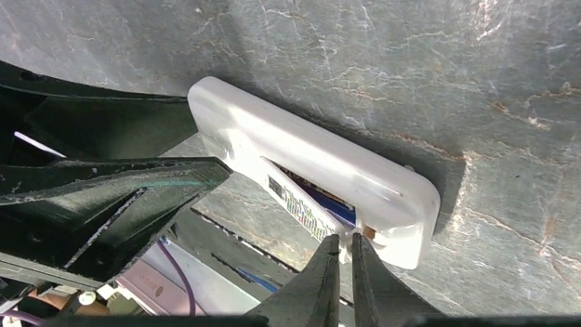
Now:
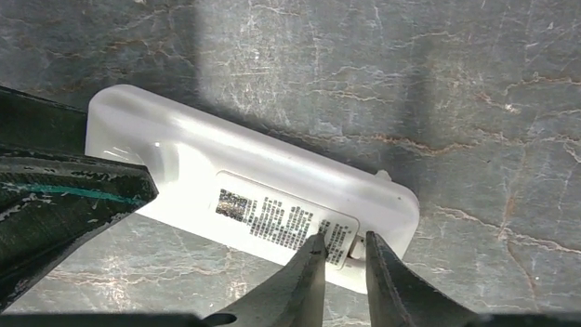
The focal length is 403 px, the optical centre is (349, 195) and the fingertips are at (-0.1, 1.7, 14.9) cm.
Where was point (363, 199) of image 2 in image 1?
[369, 192]
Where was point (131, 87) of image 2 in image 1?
[213, 80]
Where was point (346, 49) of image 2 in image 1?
[348, 50]
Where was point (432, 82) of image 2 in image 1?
[438, 86]
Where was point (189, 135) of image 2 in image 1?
[241, 128]
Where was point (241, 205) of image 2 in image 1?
[279, 187]
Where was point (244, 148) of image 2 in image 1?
[273, 139]
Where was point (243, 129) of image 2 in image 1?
[285, 118]
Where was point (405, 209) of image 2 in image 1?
[407, 206]
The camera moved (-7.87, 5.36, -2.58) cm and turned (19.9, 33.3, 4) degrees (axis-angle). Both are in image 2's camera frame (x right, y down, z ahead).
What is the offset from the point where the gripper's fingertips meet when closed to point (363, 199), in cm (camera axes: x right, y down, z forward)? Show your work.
Match in image 1: (369, 192)
Lens distortion: small
With the camera's turn undone = (369, 192) rotated by (-19.9, -33.3, -4) degrees = (107, 362)
Parallax in x = 107 - 363 = -256 px
Pixels from centre = 107 - 349 = -242 px
Depth = (focal length · move right - pixels from centre · move ahead) / parallax = (403 · (-7.87) - (-242) · (-2.58)) / (-256) = (-3171.61 - 624.36) / (-256) = -3795.97 / (-256) = 14.8 cm
Right of the camera = (x - centre x) · depth / focal length = (363 - 349) · 14.8 / 403 = 0.5 cm
Down from the camera = (y - centre y) · depth / focal length = (199 - 195) · 14.8 / 403 = 0.1 cm
Offset = (right, down, depth) - fingertips = (0.5, 0.1, 14.8) - (-0.1, 1.7, 14.9) = (0.6, -1.6, -0.1) cm
Between the fingers? maybe
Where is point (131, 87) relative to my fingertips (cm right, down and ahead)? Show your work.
Match in image 1: (213, 80)
Lens distortion: small
With the camera's turn undone = (213, 80) rotated by (-19.9, -33.3, -4) degrees = (-157, 231)
Parallax in x = -157 - 131 = -288 px
Pixels from centre = -157 - 349 = -506 px
Depth = (focal length · move right - pixels from centre · move ahead) / parallax = (403 · (-7.87) - (-506) · (-2.58)) / (-288) = (-3171.61 - 1305.48) / (-288) = -4477.09 / (-288) = 15.5 cm
Right of the camera = (x - centre x) · depth / focal length = (131 - 349) · 15.5 / 403 = -8.4 cm
Down from the camera = (y - centre y) · depth / focal length = (87 - 195) · 15.5 / 403 = -4.2 cm
Offset = (right, down, depth) - fingertips = (-8.4, -4.2, 15.5) - (-0.1, 1.7, 14.9) = (-8.3, -5.9, 0.6) cm
Between the fingers? no
